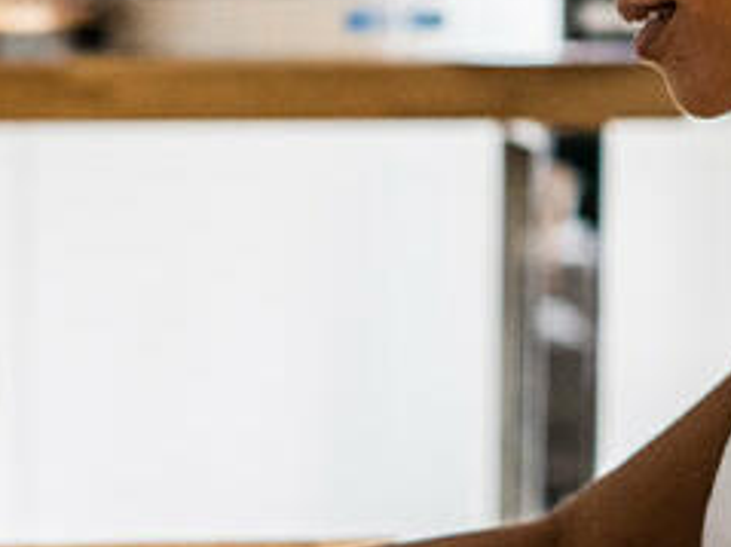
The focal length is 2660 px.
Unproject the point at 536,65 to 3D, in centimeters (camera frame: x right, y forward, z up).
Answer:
(15, 237, 19)

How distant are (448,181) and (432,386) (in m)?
0.22

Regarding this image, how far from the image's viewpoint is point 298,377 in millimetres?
2872

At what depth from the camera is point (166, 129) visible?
9.31 feet

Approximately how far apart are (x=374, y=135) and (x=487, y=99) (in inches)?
18.0

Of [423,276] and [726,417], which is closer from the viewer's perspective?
[726,417]

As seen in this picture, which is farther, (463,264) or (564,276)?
(564,276)

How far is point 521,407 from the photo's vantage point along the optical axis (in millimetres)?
2527

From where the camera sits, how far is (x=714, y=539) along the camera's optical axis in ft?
3.72

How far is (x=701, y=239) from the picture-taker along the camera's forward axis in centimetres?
278

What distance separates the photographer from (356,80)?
2424mm

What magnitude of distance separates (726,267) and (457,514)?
407 millimetres

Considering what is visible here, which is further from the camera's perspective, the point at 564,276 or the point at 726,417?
the point at 564,276

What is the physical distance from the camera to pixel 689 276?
279 cm

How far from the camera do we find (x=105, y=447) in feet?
9.51

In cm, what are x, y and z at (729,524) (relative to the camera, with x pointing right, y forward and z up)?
(15, 111, -10)

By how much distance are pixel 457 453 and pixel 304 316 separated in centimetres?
22

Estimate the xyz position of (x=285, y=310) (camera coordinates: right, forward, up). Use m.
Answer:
(-0.09, 2.86, -0.04)

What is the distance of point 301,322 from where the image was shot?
287 cm

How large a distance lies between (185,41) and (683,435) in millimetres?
1546

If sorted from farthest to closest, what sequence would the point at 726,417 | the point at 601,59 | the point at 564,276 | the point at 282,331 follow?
the point at 564,276 > the point at 282,331 > the point at 601,59 > the point at 726,417

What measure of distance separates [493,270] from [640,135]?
0.71ft

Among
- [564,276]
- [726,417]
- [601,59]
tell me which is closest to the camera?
[726,417]
